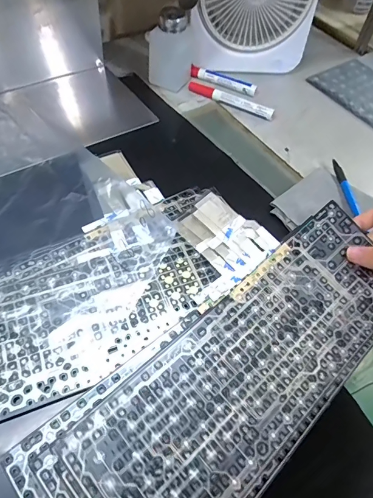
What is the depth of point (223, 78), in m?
0.580
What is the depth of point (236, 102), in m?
0.552
